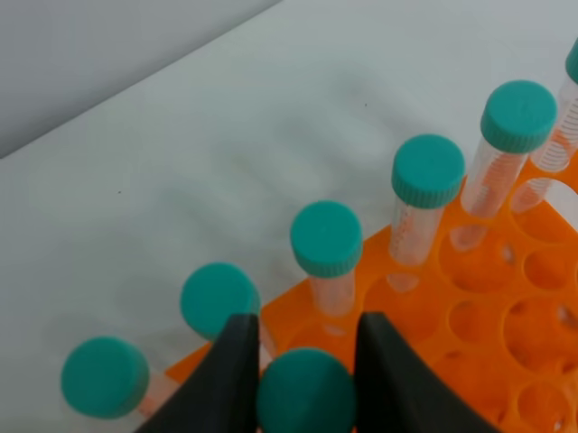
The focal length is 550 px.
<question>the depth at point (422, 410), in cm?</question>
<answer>Roughly 8.3 cm</answer>
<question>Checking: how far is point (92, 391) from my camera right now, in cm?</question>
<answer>Roughly 13.8 cm</answer>
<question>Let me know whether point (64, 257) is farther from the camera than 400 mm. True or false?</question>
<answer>False</answer>
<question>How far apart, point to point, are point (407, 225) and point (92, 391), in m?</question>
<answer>Roughly 0.119 m</answer>
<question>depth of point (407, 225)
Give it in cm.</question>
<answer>Roughly 20.2 cm</answer>
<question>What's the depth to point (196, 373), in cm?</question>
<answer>Roughly 9.5 cm</answer>
